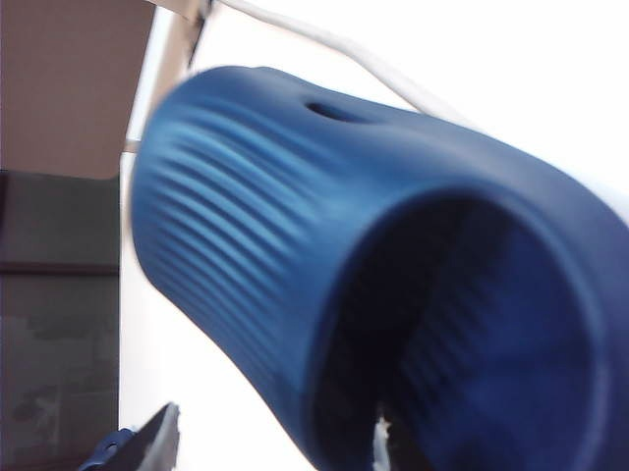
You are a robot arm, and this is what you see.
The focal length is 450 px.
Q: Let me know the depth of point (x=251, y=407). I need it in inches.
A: about 10.9 in
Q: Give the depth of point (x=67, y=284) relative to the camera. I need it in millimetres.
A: about 2739 mm
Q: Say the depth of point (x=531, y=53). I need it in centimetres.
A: about 12.2 cm
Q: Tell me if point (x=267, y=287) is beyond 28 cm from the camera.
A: no
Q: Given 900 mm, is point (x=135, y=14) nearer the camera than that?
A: yes
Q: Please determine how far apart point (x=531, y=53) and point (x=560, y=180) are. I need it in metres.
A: about 0.039 m
